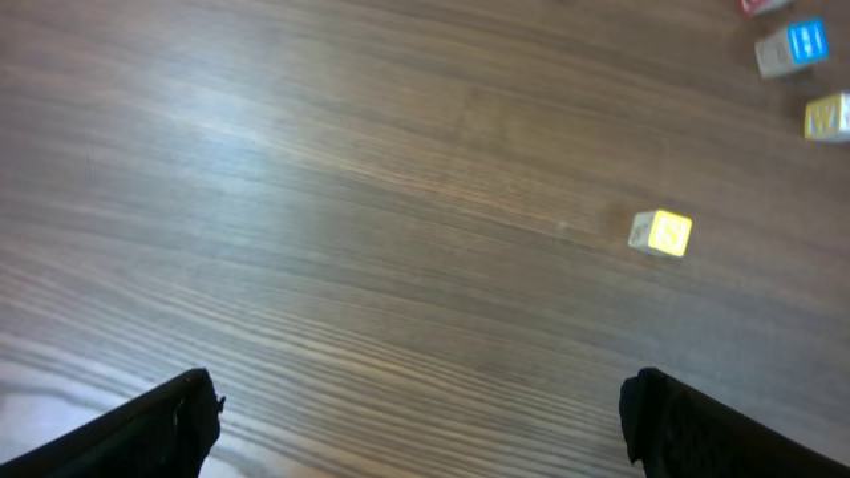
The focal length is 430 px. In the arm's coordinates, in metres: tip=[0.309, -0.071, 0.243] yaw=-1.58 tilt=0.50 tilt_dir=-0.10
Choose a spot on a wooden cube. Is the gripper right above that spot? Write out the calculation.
Wooden cube: pixel (828, 112)
Spot straight below the gripper: (408, 296)
Offset right in the picture ≈ 0.343 m
Offset up in the picture ≈ 0.155 m
Picture right, in the arm's axes = (cos(yaw), sin(yaw)) = (cos(-1.58), sin(-1.58)) = (-0.009, -1.000)
Picture up, in the arm's axes = (-sin(yaw), cos(yaw)) = (1.000, -0.009)
Move = offset right × picture right + offset up × picture up = 0.343 × (-0.009, -1.000) + 0.155 × (1.000, -0.009) = (0.152, -0.344) m
Target = tip + move = (0.309, -0.071) + (0.152, -0.344) = (0.461, -0.415) m
Distance to move = √(0.152² + (-0.344)²) = 0.376 m
Lined up (within 0.02 m)? 0.376 ≥ 0.02, so no
